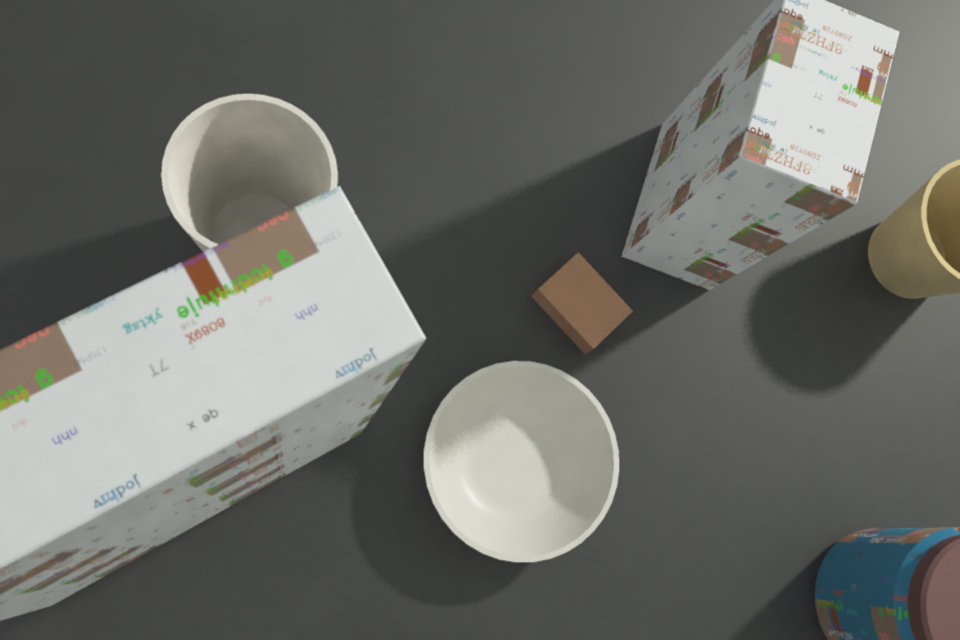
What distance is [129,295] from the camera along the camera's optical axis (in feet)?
0.945

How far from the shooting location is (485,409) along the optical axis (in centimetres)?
59.0

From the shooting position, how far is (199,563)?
1.811 feet

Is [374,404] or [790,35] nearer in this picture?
[374,404]

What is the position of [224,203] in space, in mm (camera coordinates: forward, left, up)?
(586, 146, 67)

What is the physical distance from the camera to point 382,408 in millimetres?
587

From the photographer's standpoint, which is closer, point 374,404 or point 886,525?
point 374,404

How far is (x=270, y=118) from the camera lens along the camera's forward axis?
1.675 ft

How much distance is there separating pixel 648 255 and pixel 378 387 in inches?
11.46

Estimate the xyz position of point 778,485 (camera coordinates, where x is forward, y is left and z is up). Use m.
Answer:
(0.621, -0.181, -0.101)

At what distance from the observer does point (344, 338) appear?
297 mm

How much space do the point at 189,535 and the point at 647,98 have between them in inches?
15.18

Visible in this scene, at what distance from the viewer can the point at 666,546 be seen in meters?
0.600

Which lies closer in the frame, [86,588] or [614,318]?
[86,588]

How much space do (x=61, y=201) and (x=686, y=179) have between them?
34.9 centimetres

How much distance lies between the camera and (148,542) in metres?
0.481
